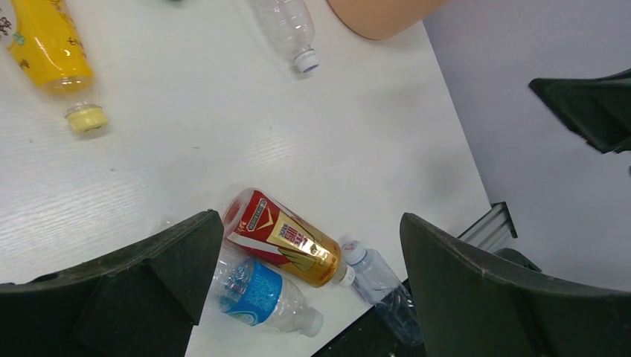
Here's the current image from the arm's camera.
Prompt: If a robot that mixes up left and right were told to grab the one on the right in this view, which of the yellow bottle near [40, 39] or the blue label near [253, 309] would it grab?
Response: the yellow bottle

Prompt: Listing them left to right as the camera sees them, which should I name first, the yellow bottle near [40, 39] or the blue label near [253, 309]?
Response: the yellow bottle

